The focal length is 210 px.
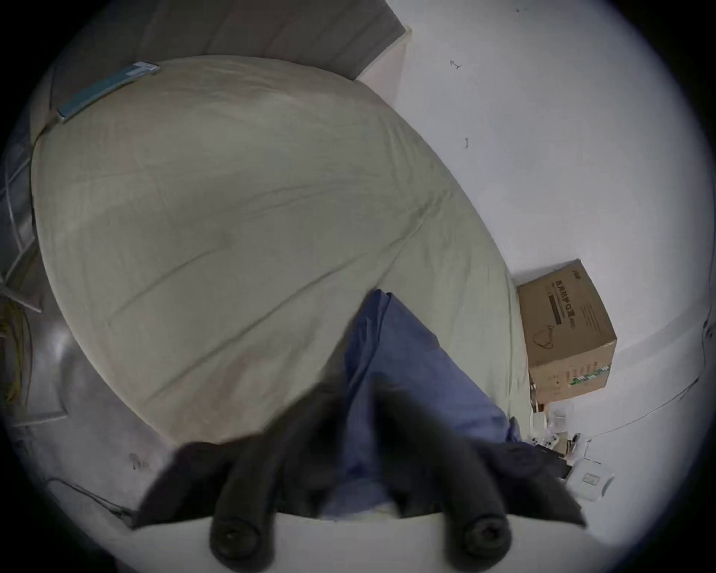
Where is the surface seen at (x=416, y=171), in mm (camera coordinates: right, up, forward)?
(147, 294, 473)

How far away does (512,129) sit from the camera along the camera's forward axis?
0.619 metres

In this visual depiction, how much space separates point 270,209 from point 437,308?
0.803 feet

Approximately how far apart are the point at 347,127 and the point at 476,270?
0.454 metres

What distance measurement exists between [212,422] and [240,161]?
20.8 centimetres

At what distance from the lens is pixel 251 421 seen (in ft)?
0.318

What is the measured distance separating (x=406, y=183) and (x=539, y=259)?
114.9cm

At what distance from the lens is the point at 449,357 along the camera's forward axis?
251 mm

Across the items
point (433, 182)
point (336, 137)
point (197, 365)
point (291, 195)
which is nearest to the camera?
point (197, 365)

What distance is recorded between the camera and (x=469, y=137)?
2.456 feet

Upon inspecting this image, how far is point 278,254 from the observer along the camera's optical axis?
15.4cm

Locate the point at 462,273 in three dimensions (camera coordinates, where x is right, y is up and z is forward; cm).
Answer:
(21.8, 3.0, 41.1)

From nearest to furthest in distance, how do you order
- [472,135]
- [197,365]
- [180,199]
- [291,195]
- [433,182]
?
[197,365] < [180,199] < [291,195] < [433,182] < [472,135]

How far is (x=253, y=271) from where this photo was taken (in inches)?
5.38

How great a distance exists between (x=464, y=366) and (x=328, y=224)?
0.280 m

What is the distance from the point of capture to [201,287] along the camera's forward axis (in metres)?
0.108

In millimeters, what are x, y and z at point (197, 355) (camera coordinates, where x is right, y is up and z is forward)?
(-90, -38, 92)

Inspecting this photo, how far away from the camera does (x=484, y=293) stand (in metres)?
0.480

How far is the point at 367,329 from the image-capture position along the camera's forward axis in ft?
0.574

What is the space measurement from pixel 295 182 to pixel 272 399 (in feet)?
0.641

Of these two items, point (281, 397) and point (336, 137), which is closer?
point (281, 397)

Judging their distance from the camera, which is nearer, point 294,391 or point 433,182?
point 294,391
